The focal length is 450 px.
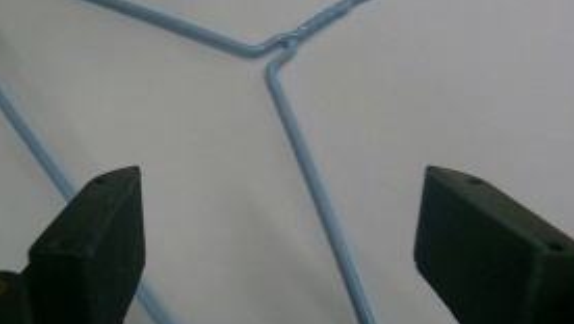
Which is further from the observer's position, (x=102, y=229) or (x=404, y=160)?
(x=404, y=160)

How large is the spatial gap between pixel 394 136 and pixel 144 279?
0.116 m

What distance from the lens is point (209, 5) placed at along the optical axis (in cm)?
21.9

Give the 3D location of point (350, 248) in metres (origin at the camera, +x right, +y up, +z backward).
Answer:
(0.024, -0.033, -0.174)

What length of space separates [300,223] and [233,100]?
0.062 meters

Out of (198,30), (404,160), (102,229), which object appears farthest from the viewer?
(198,30)

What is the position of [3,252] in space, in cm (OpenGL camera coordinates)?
(-11.1, -3.5, -16.4)

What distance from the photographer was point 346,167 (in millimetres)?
188

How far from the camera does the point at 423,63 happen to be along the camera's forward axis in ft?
0.694

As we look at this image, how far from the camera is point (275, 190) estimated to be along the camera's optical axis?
0.597 feet

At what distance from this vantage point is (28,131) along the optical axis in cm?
18.4

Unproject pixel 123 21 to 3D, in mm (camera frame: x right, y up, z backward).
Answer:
(-79, 68, -212)

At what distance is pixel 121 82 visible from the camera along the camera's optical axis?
19.8 centimetres

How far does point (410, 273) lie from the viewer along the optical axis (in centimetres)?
17.2

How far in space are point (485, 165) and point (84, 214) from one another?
164 mm

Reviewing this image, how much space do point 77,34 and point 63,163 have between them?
0.221 feet

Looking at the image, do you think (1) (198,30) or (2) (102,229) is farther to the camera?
(1) (198,30)

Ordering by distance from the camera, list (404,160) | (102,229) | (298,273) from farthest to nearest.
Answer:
(404,160) > (298,273) > (102,229)

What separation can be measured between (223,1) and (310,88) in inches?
2.54

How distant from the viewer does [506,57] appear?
21.6cm

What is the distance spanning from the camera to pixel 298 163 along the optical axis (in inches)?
7.38

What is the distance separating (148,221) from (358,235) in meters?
0.082

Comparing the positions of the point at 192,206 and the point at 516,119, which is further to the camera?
the point at 516,119
